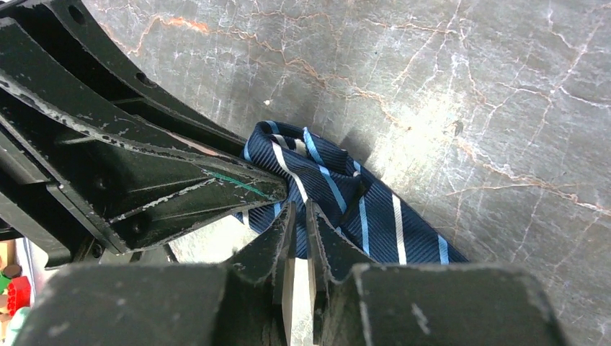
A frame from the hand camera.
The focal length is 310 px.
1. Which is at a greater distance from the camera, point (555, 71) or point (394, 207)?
point (394, 207)
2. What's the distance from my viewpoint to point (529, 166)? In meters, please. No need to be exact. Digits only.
0.11
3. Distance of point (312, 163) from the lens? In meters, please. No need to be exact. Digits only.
0.14
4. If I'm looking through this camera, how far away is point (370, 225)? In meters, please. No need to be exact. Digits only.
0.15
